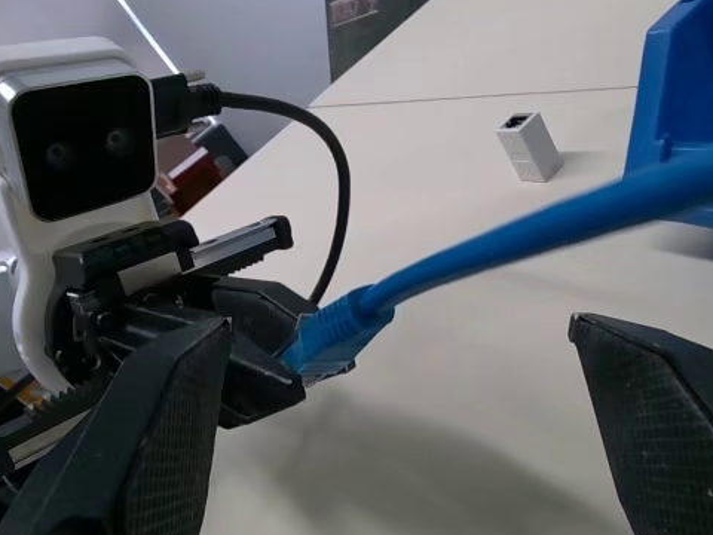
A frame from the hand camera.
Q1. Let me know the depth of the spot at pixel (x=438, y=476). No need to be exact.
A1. Looks like 22 centimetres.

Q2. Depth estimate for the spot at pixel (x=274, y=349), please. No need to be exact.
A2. It's roughly 15 centimetres from the lens.

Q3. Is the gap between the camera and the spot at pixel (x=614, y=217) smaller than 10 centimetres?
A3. Yes.

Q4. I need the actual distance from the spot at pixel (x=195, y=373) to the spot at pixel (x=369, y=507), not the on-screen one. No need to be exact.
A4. It comes to 17 centimetres.

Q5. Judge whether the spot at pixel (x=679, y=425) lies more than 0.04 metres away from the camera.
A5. Yes.

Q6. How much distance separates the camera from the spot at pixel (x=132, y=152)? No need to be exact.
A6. 18 centimetres, roughly.

